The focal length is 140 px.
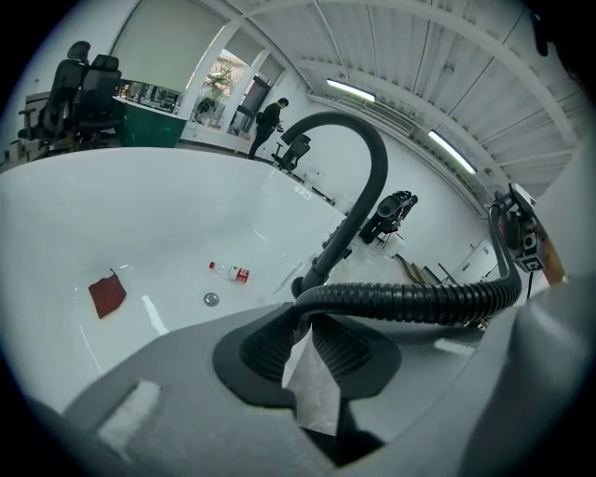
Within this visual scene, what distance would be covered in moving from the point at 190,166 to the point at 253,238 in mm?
643

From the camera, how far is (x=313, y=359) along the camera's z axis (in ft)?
2.036

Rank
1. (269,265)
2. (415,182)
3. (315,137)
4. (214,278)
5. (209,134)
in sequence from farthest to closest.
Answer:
1. (315,137)
2. (415,182)
3. (209,134)
4. (269,265)
5. (214,278)

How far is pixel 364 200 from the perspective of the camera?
0.583 ft

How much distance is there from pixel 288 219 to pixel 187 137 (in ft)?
9.613

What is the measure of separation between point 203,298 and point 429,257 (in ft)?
16.195

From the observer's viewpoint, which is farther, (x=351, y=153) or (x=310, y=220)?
(x=351, y=153)

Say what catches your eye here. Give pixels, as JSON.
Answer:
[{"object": "black ribbed hose", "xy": [410, 301]}]

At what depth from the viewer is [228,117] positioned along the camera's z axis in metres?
2.369

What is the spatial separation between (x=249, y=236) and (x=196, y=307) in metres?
0.609

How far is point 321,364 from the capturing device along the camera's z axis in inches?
23.86

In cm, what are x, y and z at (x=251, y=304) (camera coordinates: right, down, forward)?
(-25.3, 37.1, 68.1)

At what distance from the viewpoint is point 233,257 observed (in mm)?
831

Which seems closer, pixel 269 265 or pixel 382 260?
pixel 269 265

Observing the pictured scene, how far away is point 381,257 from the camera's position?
266.0 centimetres

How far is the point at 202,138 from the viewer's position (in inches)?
88.09

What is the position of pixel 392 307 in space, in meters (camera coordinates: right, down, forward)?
(0.061, 0.048, 0.076)

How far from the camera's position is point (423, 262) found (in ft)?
10.671
